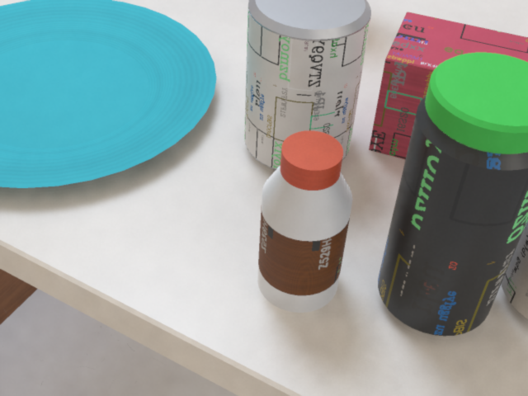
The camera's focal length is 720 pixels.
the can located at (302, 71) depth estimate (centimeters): 42.3
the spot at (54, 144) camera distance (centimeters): 49.0
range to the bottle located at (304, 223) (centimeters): 35.4
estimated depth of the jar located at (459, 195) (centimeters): 32.0
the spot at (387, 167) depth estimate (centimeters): 49.3
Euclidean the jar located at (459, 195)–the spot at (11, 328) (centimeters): 116.9
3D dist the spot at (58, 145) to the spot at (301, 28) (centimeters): 18.9
